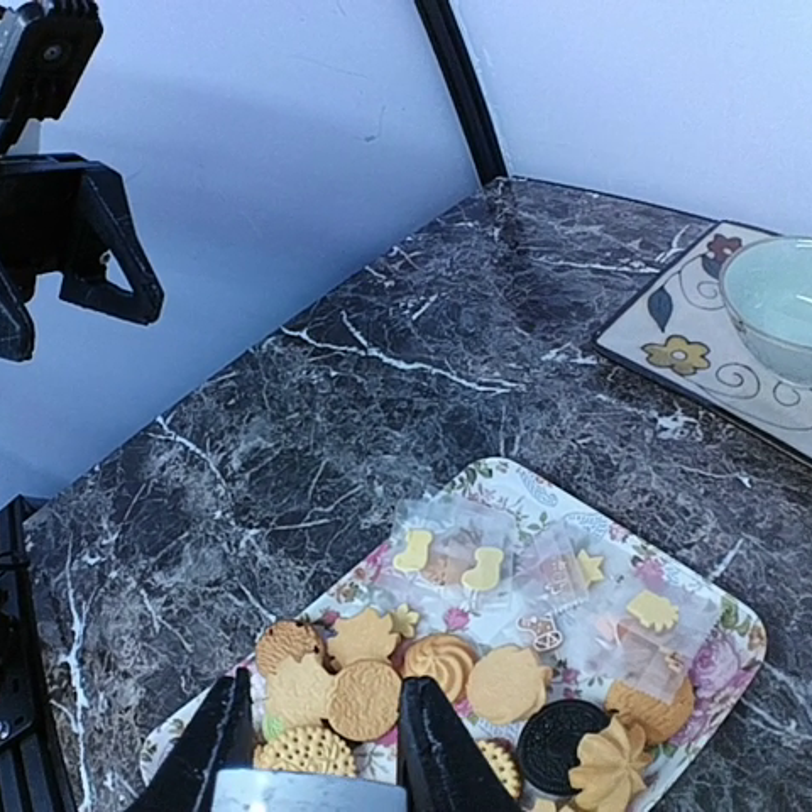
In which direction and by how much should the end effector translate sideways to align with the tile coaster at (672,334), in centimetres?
Should be 25.1 centimetres right.
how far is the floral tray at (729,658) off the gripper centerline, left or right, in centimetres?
Something like 19.3 centimetres right.
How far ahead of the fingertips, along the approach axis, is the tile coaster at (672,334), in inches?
Something like 11.6 inches.
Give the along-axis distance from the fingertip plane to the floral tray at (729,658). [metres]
Around 0.078 metres to go.
